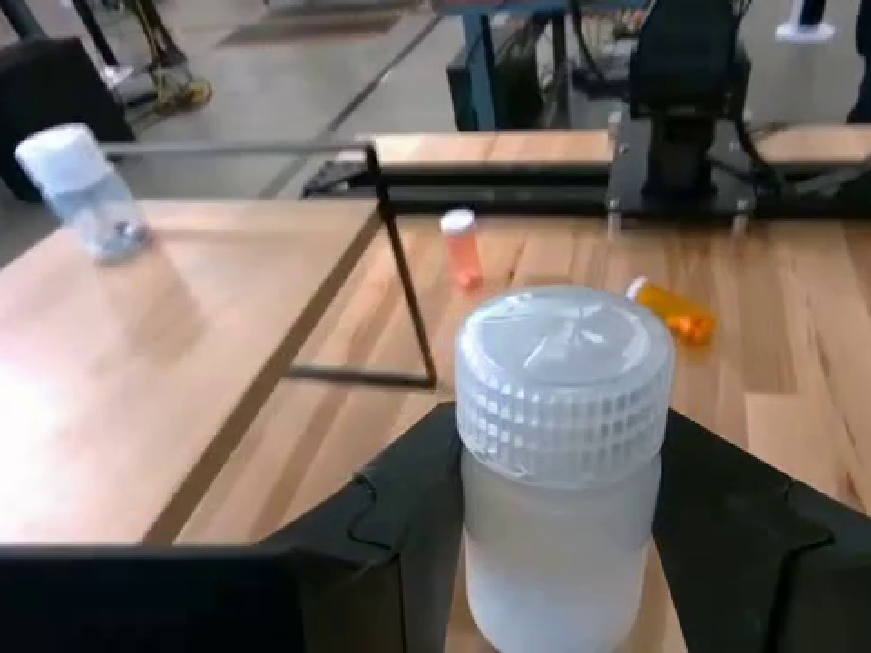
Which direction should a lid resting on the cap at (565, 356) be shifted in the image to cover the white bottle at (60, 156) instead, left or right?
left

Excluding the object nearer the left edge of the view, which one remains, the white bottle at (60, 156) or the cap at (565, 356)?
the cap

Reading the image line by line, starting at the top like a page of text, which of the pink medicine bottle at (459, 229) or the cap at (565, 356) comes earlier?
the pink medicine bottle

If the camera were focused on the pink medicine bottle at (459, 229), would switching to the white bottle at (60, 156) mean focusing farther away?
no

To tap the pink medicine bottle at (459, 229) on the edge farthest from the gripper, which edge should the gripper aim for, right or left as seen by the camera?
left

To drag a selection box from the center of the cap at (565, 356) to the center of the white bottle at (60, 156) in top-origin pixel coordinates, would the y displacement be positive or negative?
negative

